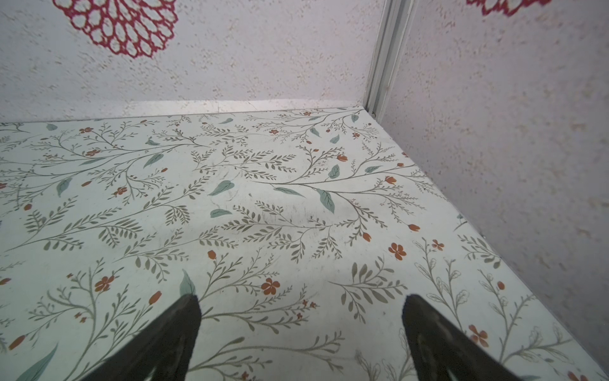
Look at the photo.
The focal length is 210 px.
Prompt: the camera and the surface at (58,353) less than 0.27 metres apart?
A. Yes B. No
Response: A

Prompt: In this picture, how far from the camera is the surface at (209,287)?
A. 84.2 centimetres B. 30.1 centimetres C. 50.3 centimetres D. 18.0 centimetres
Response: D

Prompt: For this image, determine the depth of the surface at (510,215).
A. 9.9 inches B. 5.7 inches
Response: A

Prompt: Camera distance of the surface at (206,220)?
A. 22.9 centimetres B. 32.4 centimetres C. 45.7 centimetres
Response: A

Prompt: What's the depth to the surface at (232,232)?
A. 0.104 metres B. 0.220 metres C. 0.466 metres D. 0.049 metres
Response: B

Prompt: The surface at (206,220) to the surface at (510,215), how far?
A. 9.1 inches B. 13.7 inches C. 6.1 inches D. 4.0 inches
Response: B

